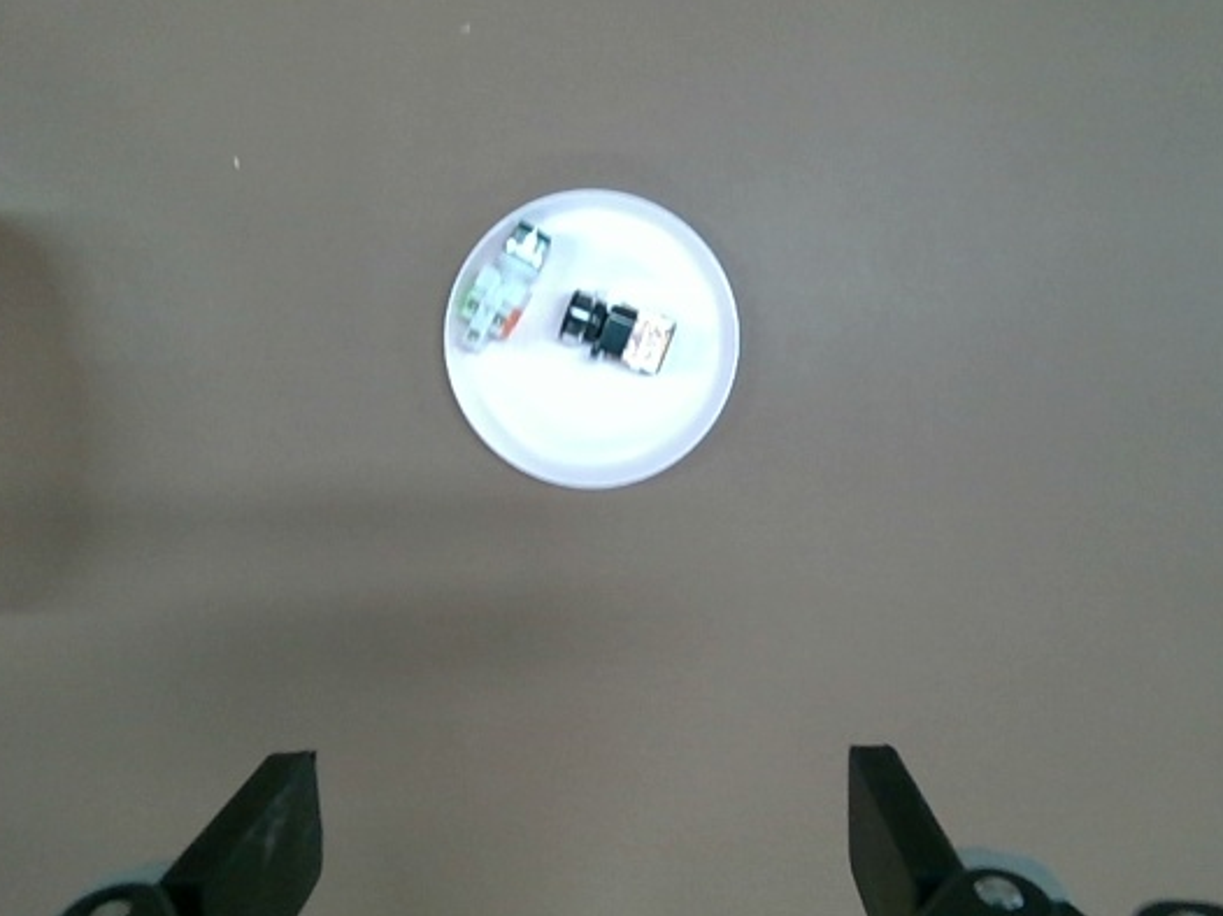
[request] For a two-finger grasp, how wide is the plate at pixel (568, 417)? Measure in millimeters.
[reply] Around 185 mm across.
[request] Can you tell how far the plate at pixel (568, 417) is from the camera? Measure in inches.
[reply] Roughly 23.0 in from the viewpoint.
